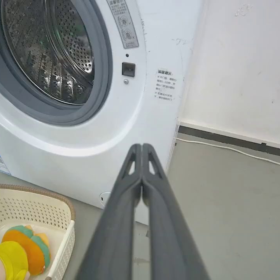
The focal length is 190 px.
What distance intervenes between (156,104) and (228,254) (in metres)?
0.516

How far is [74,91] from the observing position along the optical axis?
0.519 meters

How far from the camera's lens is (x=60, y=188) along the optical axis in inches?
23.94

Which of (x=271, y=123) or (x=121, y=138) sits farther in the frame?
(x=271, y=123)

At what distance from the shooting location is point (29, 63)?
0.502m

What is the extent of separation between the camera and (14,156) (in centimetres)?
57.8

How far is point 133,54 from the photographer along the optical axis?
0.987 feet

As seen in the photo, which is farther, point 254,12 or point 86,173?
point 254,12

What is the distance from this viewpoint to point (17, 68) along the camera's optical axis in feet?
1.618

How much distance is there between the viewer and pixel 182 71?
0.275 m

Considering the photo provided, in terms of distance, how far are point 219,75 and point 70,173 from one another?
0.656 meters

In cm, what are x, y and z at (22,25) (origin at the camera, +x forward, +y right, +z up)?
(44.7, -28.7, 27.9)

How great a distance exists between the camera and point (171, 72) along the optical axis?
28.0 cm

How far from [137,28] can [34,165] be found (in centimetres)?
49.4

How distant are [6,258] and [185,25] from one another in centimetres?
55.6

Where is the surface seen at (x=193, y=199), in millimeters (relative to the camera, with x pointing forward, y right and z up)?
(689, 191, -212)

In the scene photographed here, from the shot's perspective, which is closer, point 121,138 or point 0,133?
point 121,138
